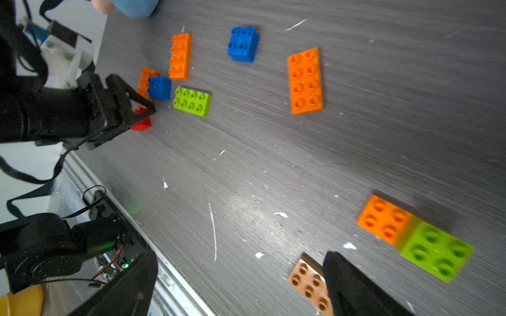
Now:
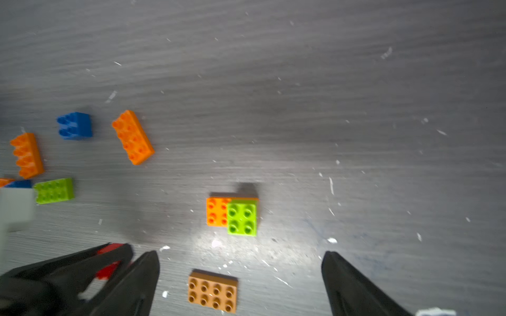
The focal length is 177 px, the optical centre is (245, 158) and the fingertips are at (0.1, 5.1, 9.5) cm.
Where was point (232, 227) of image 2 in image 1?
[418, 255]
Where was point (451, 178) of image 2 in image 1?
out of view
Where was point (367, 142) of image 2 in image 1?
out of view
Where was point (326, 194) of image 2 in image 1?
out of view
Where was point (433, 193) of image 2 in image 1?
out of view
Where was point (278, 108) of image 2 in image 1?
out of view
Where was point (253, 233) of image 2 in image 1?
[449, 280]
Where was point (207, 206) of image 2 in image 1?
[367, 204]
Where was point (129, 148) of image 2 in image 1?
[297, 93]
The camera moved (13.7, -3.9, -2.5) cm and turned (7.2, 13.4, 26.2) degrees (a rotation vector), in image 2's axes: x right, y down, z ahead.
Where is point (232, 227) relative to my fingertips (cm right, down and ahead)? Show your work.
Same point in image 1: (418, 255)
Lens distortion: small
Without the rotation = (418, 255) rotated by (-7.2, -13.4, -26.2) degrees = (381, 195)
Shift in x = 381 - 232 = 149 px
Pixels from centre = 381 - 245 = 136 px
Depth = (focal length · move right - pixels from centre · move ahead) / shift = (177 · 13.7 - 136 · (-2.5)) / 149 = (2424.9 - (-340)) / 149 = 2764.9 / 149 = 18.6 cm
Right of the camera ≈ -1.4 cm
Down from the camera ≈ 6.7 cm
From the fingertips = (right, down, depth) - fingertips = (-1.4, 6.7, 18.6) - (0.1, 5.1, 9.5) = (-1.5, 1.6, 9.1) cm
Between the fingers? no
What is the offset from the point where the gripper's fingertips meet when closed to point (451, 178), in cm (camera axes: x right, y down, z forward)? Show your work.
Same point in image 1: out of view, so can't triangulate
Estimated depth ≈ 16.7 cm
Right of the camera = (x - centre x) · depth / focal length = (451 - 245) · 16.7 / 177 = 19.4 cm
Down from the camera = (y - centre y) · depth / focal length = (178 - 158) · 16.7 / 177 = 1.9 cm
From the fingertips = (right, down, depth) - fingertips = (19.4, 1.9, 16.7) - (0.1, 5.1, 9.5) = (19.3, -3.2, 7.2) cm
Between the fingers? no
